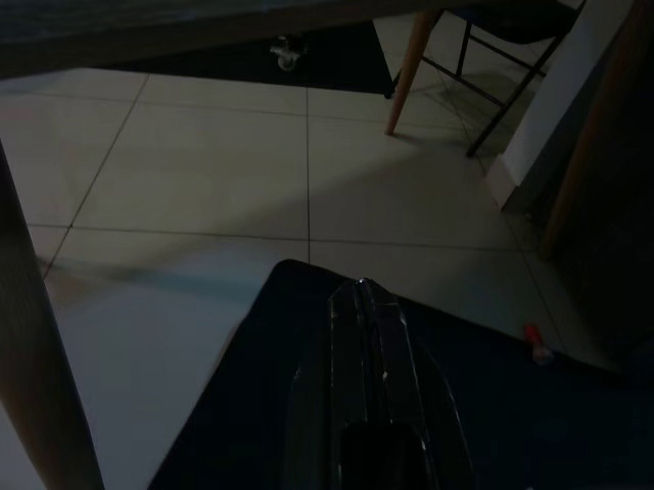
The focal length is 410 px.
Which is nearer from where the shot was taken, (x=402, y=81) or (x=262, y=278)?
(x=262, y=278)

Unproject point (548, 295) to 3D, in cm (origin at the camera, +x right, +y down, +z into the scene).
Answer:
(56.5, 13.3, 102.4)

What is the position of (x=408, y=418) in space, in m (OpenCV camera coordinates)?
(0.014, 0.029, 0.067)

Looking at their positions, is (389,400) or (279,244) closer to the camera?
(389,400)

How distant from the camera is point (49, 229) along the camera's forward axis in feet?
3.103

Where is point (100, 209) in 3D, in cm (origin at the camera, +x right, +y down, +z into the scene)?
(-55.8, -8.3, 100.6)

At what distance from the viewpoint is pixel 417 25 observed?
1139 millimetres

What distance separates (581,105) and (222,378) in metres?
1.004

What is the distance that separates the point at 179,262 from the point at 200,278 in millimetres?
67

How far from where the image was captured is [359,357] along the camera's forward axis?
0.079 meters

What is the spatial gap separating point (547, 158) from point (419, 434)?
1163mm

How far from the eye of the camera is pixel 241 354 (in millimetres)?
810

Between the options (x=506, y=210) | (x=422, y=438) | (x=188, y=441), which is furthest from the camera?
(x=506, y=210)

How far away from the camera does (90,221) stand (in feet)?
3.195

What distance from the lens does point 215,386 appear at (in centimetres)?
76.1

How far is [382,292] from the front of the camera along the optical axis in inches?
3.69

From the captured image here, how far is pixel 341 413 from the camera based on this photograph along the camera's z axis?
0.230 feet

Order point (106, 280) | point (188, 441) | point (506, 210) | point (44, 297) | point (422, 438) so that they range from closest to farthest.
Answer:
point (422, 438)
point (44, 297)
point (188, 441)
point (106, 280)
point (506, 210)

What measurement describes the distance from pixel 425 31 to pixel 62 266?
1.105m

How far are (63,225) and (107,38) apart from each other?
1010mm

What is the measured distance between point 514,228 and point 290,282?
0.680 meters

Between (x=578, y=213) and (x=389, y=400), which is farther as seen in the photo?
(x=578, y=213)

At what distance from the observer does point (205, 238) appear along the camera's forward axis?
0.995 meters
